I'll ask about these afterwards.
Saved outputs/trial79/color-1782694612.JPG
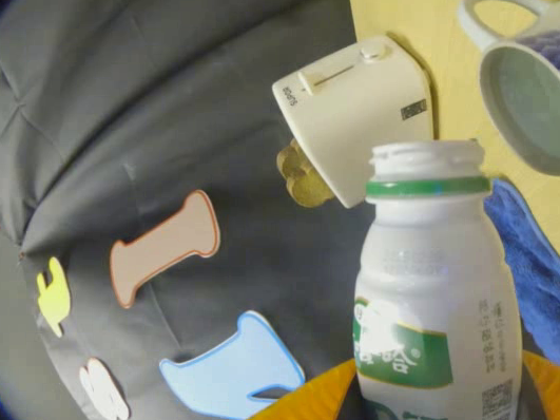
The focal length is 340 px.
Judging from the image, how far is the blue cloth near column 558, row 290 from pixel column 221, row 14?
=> 33.8in or so.
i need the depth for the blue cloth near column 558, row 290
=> Somewhere near 11.8in.
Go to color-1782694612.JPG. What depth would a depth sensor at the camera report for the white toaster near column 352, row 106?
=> I'd estimate 14.3in.
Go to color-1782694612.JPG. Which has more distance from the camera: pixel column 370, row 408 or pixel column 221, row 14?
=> Pixel column 221, row 14, it's more distant.
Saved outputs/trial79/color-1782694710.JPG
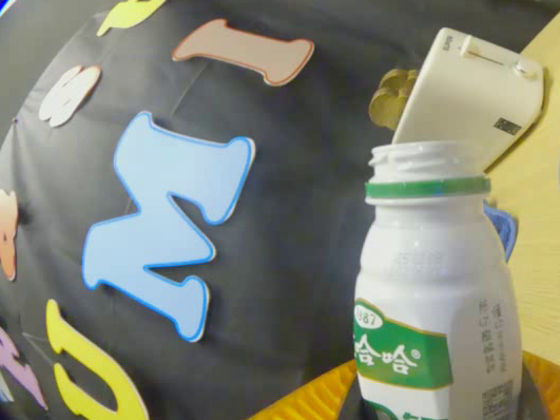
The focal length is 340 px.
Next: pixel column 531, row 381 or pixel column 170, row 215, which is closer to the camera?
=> Pixel column 531, row 381 is closer.
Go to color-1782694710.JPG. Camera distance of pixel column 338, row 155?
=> Roughly 22.8in.
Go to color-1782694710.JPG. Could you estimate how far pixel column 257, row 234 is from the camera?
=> 22.4in.
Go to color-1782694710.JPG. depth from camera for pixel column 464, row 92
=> 13.8in or so.
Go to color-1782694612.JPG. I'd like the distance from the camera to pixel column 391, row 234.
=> Around 3.6in.
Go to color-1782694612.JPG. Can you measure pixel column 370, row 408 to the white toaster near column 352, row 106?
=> Around 13.7in.
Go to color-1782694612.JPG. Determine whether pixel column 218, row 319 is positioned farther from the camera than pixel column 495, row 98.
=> yes
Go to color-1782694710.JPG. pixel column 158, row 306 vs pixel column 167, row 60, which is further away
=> Pixel column 167, row 60 is deeper.
